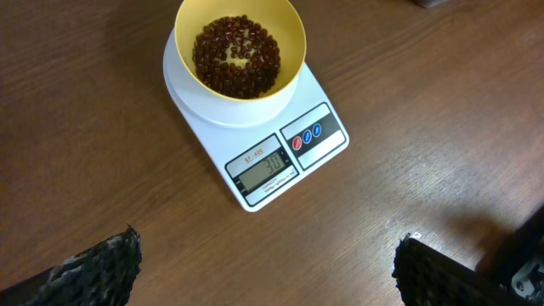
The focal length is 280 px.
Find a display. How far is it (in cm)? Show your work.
Pixel: (270, 165)
Endpoints: (243, 184), (280, 158)
Span in the image = √((280 - 243)² + (184 - 158)²) = 45 px
Actual span ≈ 5.1 cm
Depth = focal length · actual span / span in the image = 280 · 5.1 / 45 = 31.7 cm
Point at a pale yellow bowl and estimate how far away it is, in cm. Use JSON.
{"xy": [189, 25], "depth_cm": 25.8}
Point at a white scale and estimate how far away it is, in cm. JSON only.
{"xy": [270, 138], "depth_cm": 30.9}
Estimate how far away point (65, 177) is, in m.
0.281
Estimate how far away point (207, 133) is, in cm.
29.4
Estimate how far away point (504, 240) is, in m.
0.388
